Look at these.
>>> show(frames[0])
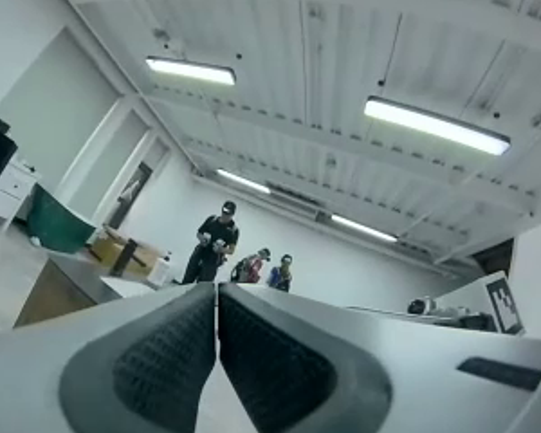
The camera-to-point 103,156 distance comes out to 3.77 m.
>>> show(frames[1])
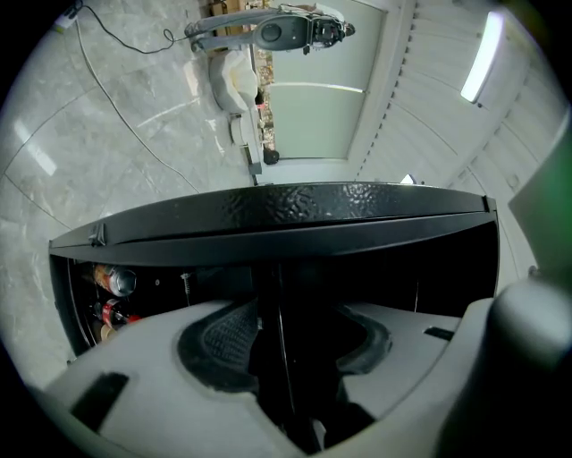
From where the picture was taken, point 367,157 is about 2.81 m away.
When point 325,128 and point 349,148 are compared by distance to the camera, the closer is point 325,128.
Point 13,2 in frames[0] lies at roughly 1.44 m from the camera.
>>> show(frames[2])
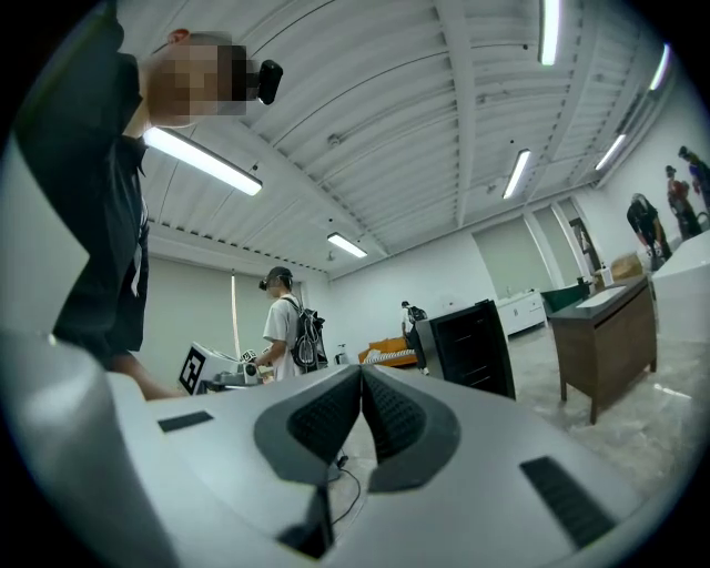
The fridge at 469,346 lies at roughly 0.92 m from the camera.
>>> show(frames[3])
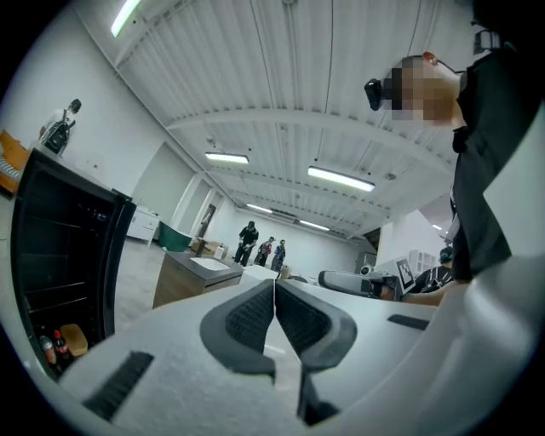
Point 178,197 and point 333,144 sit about 4.29 m from each other.
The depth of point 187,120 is 1.95 m.
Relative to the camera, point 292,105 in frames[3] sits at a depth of 1.39 m.
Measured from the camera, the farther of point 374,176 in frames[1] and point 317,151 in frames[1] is point 317,151 in frames[1].
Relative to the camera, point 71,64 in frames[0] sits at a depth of 2.54 m.
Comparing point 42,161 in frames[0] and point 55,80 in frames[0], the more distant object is point 42,161 in frames[0].
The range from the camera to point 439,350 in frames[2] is 0.83 m.
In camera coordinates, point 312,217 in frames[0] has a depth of 4.97 m.
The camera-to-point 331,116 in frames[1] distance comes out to 2.30 m.
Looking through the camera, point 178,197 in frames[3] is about 3.48 m away.
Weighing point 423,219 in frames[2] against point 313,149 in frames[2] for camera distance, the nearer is point 313,149 in frames[2].
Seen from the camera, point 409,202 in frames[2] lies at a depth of 2.65 m.
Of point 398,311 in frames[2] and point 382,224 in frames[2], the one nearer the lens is point 382,224 in frames[2].
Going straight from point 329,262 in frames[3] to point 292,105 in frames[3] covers 4.77 m.
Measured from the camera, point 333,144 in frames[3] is 1.77 m away.
